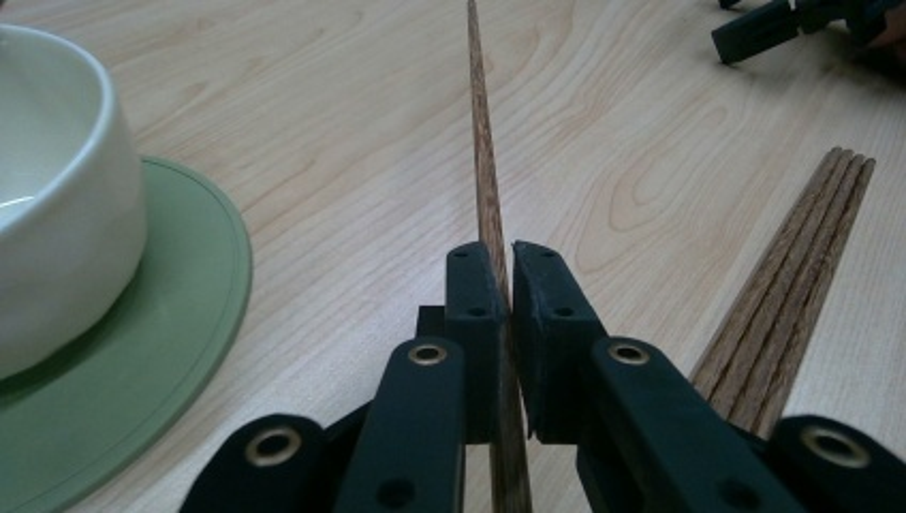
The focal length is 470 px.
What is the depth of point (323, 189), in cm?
20.7
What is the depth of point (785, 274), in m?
0.187
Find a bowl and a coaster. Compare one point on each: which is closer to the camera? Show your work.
Bowl: at (71, 165), depth ≈ 11.0 cm
Coaster: at (88, 407), depth ≈ 14.1 cm
Depths: 11.0 < 14.1
Closer to the camera: bowl
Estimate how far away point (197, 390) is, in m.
0.147
